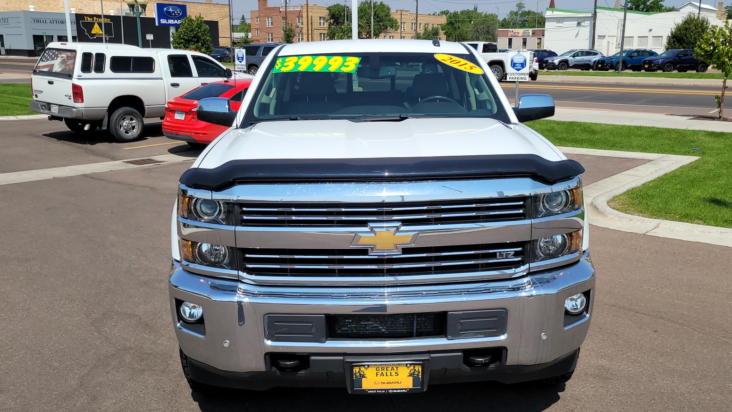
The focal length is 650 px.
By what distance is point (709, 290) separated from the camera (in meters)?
5.23

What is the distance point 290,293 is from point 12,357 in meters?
2.41

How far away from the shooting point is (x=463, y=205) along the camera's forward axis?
9.47 feet

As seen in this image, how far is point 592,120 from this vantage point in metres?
17.4

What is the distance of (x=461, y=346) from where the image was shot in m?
2.89

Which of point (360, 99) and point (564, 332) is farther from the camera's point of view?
point (360, 99)

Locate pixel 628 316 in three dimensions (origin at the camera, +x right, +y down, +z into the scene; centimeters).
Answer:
(194, 82, 472)

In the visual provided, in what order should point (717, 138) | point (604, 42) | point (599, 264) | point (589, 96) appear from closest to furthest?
point (599, 264) → point (717, 138) → point (589, 96) → point (604, 42)

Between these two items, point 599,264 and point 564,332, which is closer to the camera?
point 564,332

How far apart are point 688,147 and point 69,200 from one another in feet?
35.9

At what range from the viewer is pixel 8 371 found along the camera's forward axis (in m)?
4.05

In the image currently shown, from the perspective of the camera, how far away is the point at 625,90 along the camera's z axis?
29.4 meters

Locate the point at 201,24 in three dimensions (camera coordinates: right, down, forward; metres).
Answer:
(-13.45, -14.83, 53.03)

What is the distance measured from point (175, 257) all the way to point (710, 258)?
16.5ft

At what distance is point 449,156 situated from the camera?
302 cm

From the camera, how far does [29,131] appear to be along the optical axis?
15.4 m

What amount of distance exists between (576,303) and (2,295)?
178 inches

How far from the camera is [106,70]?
1346 centimetres

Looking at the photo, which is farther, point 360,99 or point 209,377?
point 360,99

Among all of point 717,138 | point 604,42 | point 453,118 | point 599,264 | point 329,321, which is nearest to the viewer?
point 329,321

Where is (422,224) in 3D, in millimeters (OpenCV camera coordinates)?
(253, 84, 2879)

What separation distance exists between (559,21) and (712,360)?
253 ft

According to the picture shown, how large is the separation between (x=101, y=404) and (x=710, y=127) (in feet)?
51.4
